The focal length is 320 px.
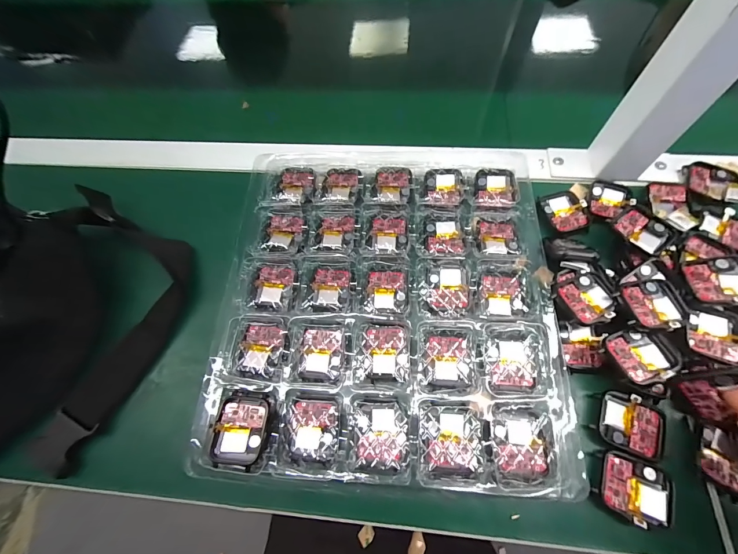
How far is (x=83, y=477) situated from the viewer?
0.243 m

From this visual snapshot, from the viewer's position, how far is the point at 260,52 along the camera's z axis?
2.842 feet

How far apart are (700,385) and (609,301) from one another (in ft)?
0.232

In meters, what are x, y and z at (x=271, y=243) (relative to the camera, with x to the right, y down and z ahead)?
(-0.089, -0.030, 0.296)

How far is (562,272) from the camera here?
265mm

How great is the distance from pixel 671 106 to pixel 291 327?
1.110 feet

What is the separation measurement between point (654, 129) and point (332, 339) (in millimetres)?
314

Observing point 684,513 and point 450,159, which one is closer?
point 684,513

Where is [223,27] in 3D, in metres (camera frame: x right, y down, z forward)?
(-0.368, -0.630, 0.818)

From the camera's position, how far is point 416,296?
0.880 feet

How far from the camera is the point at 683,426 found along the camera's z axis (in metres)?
0.231

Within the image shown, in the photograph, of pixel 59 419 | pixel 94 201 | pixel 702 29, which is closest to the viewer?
pixel 702 29

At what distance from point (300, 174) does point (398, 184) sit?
0.101 m

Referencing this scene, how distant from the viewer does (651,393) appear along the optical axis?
236 millimetres

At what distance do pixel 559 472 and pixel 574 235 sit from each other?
196mm

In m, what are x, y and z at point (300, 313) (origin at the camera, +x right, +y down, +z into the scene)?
(-0.055, 0.029, 0.264)

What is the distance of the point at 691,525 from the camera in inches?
8.32

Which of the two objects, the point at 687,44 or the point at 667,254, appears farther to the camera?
the point at 667,254

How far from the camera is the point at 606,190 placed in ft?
1.016

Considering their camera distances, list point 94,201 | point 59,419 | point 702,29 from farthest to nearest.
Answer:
1. point 94,201
2. point 59,419
3. point 702,29

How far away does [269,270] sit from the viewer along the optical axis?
290mm

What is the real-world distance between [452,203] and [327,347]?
0.571 feet

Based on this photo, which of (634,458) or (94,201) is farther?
(94,201)
